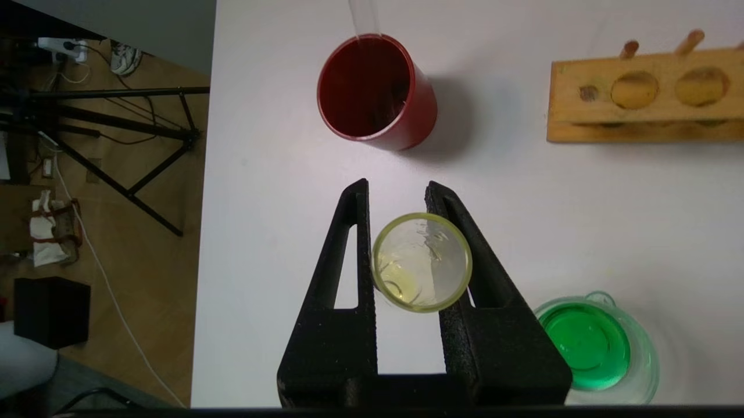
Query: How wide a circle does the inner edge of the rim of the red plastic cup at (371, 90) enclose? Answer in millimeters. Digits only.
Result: 77
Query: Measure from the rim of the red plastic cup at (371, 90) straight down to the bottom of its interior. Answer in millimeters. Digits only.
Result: 93
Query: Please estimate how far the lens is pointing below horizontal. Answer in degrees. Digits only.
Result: 66
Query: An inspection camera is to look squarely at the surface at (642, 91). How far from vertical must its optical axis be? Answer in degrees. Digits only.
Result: 7
